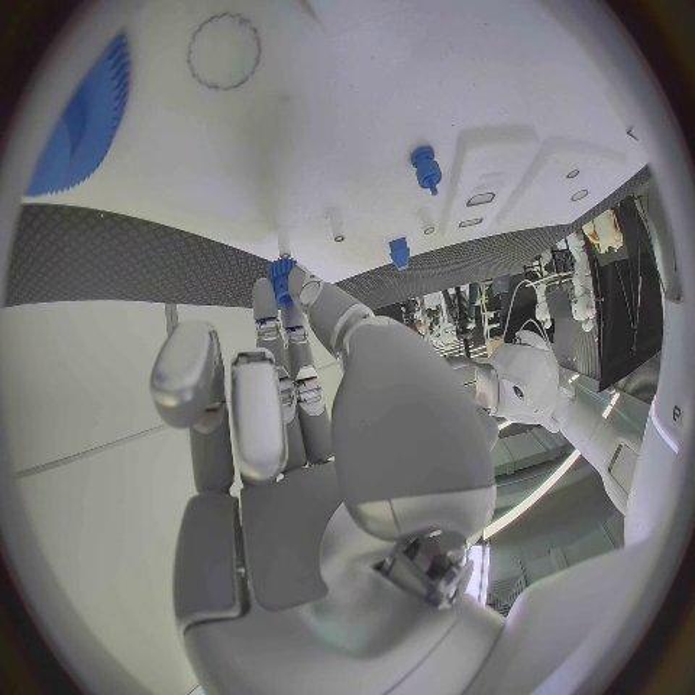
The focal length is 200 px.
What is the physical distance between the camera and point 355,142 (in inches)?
3.00

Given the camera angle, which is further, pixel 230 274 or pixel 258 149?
pixel 230 274

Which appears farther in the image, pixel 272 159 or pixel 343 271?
pixel 343 271

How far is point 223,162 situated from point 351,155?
0.064 m

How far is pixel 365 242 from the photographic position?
7.41 inches

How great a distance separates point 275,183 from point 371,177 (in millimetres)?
57

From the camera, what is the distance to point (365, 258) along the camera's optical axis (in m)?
0.231

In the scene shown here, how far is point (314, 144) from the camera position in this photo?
73 millimetres

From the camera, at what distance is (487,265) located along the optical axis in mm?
352

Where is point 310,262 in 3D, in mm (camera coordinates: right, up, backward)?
(-34, 77, -212)

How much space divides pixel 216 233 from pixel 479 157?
0.575ft

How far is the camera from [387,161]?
0.091m

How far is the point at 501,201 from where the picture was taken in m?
0.117

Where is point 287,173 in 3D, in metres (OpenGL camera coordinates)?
(-0.028, 0.074, -0.086)

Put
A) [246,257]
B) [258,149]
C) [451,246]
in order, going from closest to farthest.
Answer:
[258,149] < [246,257] < [451,246]

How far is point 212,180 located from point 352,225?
11.1 centimetres

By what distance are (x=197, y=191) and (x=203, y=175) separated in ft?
0.037

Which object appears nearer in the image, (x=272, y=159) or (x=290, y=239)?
(x=272, y=159)

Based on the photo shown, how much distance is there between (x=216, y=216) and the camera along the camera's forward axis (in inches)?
3.89

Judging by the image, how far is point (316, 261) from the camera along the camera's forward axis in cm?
21.0

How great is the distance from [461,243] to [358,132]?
0.741ft

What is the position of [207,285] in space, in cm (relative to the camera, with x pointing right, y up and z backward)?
(-15.4, 5.7, -19.2)

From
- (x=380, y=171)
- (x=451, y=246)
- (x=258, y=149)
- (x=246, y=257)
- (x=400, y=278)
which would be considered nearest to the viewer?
(x=258, y=149)
